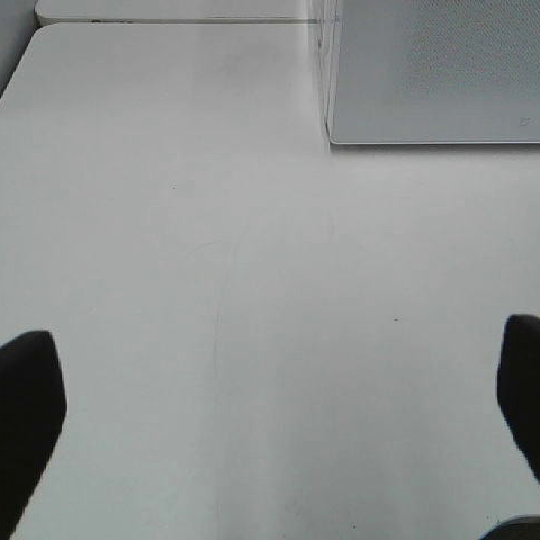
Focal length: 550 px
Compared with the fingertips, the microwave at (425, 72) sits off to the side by 127 millimetres to the right.
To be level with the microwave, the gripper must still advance 390 millimetres.
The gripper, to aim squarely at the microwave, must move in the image up.
